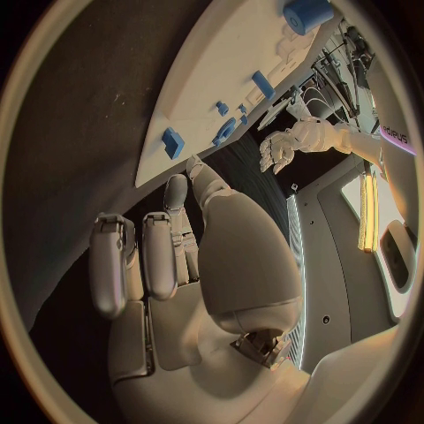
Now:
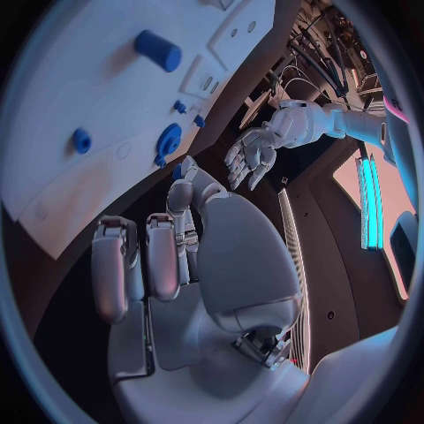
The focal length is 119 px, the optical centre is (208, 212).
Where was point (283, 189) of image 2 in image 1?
[293, 195]
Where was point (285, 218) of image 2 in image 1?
[291, 223]
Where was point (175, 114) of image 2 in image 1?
[236, 111]
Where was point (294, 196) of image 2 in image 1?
[302, 204]
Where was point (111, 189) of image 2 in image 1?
[188, 149]
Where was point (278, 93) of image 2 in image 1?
[297, 101]
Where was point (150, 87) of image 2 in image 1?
[239, 93]
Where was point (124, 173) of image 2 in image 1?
[199, 141]
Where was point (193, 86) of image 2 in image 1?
[253, 97]
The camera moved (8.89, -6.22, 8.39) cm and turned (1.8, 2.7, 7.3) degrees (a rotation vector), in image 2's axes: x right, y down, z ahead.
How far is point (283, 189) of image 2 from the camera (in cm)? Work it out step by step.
Match in image 1: (293, 195)
Lens distortion: too large to triangulate
Depth ≈ 263.9 cm
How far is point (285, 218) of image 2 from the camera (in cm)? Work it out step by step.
Match in image 1: (291, 223)
Lens distortion: too large to triangulate
Depth ≈ 207.9 cm
